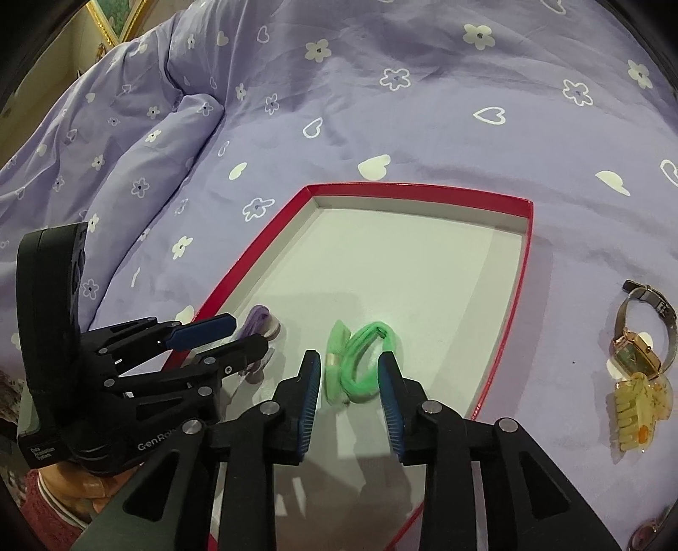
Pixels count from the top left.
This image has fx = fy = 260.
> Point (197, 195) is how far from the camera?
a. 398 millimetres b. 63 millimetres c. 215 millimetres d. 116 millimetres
a. 398 millimetres
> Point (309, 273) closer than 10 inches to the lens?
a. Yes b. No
a. Yes
